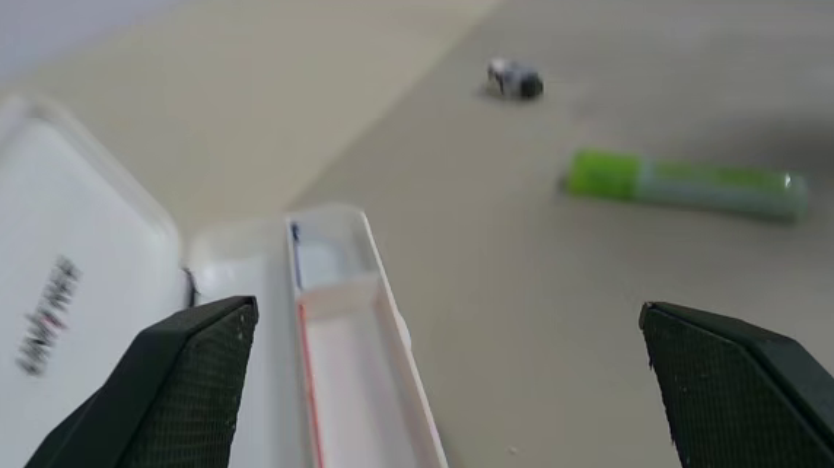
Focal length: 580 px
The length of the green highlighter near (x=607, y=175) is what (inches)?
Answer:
4.1 inches
